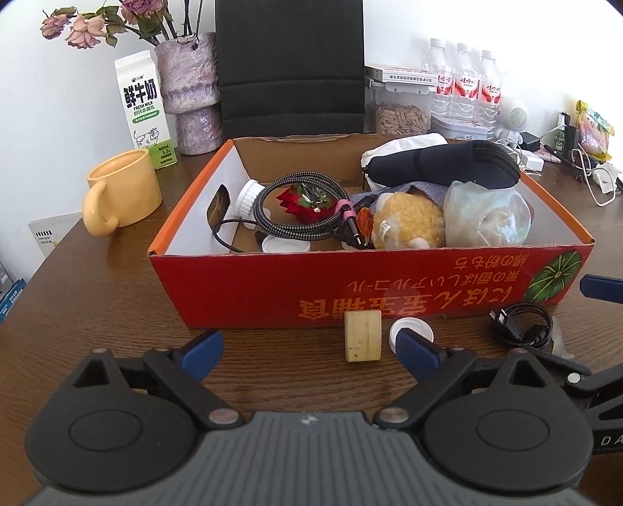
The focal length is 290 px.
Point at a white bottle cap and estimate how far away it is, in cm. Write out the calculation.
Location: (271, 245)
Edges: (262, 244), (310, 244)
Size in the image = 310 − 262 = 48 px
Actual size ≈ 4.1 cm
Distance from the camera = focal length × actual size ÷ size in the image = 290 × 4.1 ÷ 48 = 24.8 cm
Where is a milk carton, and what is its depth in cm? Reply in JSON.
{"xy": [137, 76], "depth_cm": 36.2}
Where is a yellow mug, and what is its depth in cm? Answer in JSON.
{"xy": [124, 194], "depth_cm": 30.2}
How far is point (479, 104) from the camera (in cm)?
48.0
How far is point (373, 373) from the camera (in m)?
0.171
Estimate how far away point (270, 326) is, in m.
0.197
